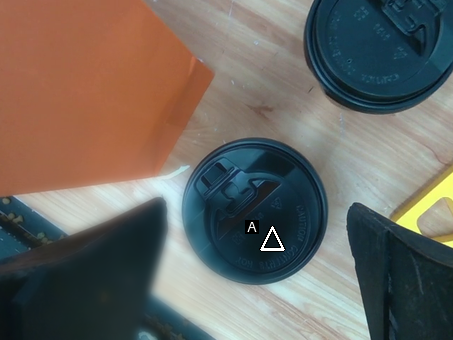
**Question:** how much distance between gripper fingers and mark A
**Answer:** The gap is 3.6 cm.

